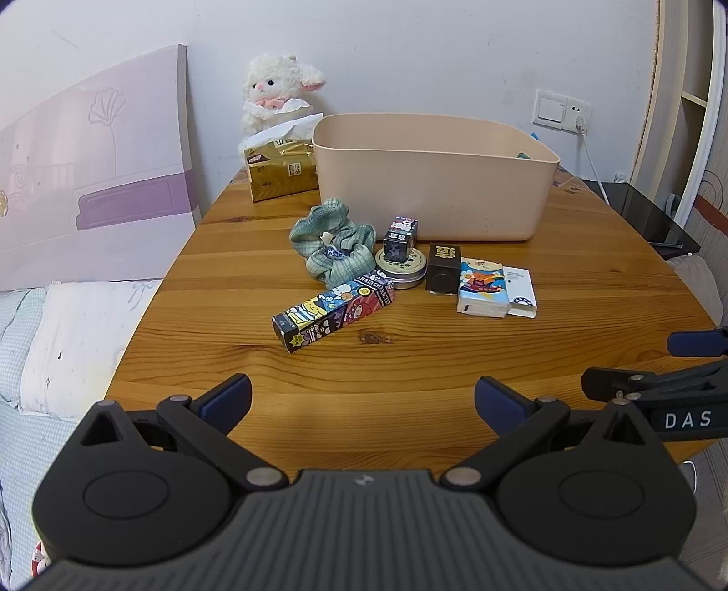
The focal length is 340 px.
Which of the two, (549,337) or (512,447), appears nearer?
(512,447)

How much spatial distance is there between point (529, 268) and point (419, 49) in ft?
1.771

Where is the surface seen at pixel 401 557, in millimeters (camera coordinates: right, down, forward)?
(5, 39, 40)

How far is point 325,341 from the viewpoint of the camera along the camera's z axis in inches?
11.52

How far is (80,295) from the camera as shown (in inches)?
27.73

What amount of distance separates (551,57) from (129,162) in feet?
3.323

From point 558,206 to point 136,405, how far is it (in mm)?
656

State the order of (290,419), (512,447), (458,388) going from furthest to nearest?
(458,388) > (290,419) > (512,447)

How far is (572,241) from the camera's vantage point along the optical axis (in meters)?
0.427

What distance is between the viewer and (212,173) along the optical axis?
732 millimetres

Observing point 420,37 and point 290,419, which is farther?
point 420,37

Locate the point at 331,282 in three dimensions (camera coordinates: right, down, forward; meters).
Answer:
(-0.033, -0.014, 0.330)

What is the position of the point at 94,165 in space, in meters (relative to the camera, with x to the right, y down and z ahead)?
(-0.652, -0.316, 0.577)

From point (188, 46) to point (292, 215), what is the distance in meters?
0.525

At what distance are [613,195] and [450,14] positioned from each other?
0.594 meters

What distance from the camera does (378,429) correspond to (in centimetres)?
22.9

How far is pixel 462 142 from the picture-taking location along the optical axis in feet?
1.635

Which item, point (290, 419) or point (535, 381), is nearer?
point (290, 419)

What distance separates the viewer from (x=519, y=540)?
4.0 cm

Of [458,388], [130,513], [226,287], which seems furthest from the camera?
[226,287]

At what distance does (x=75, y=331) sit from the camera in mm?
612

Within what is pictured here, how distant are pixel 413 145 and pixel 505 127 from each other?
0.157 meters

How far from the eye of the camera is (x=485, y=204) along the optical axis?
1.187 feet
